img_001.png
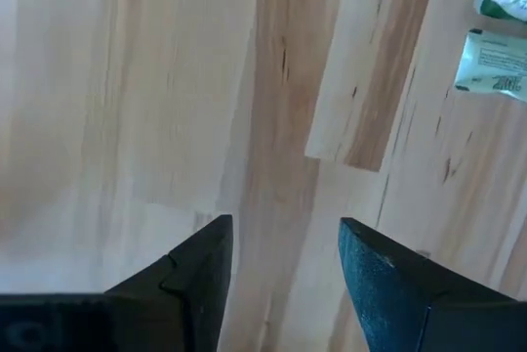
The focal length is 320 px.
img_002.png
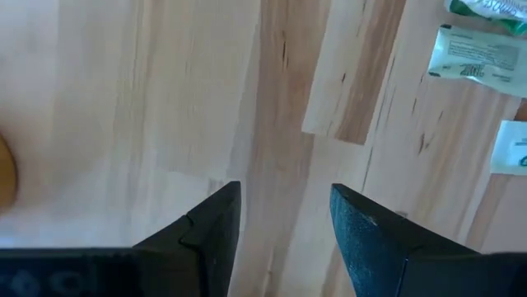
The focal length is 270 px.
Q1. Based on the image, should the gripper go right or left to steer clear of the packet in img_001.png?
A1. Left.

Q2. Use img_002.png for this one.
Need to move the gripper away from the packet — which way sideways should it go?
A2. Left.

